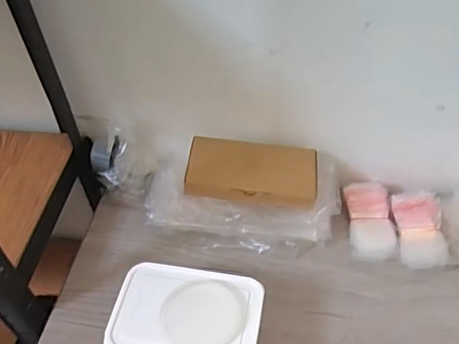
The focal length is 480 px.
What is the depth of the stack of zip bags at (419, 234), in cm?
78.0
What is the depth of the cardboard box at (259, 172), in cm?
76.7
